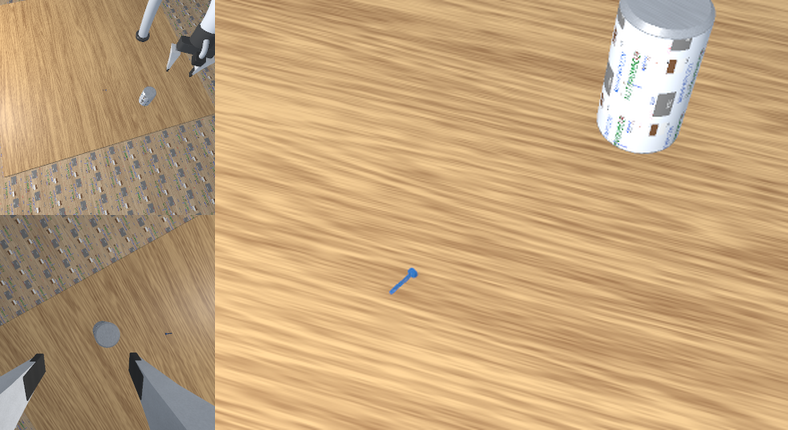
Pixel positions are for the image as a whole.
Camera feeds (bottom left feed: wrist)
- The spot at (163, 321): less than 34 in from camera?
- yes
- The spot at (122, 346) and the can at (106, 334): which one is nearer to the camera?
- the can at (106, 334)
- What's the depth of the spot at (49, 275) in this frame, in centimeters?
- approximately 103.5 cm
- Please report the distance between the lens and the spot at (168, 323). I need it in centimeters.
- approximately 49.1 cm
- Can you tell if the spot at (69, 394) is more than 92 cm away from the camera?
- no
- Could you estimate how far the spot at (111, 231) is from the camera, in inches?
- approximately 43.2 in
